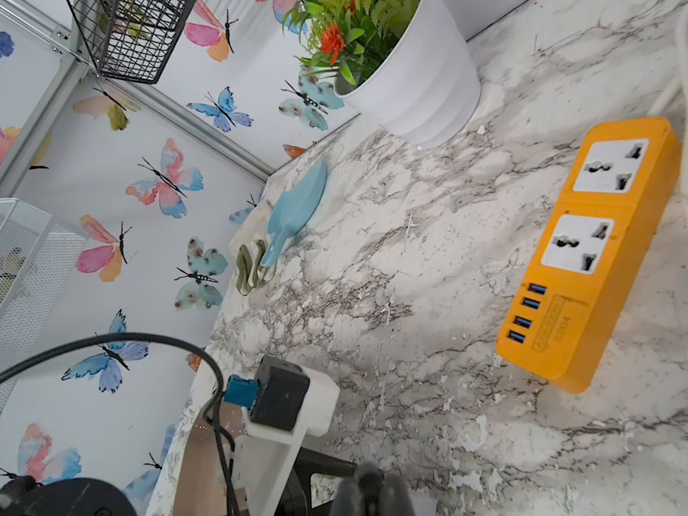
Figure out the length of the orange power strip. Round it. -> roughly 16 cm
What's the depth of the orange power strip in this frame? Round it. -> roughly 22 cm
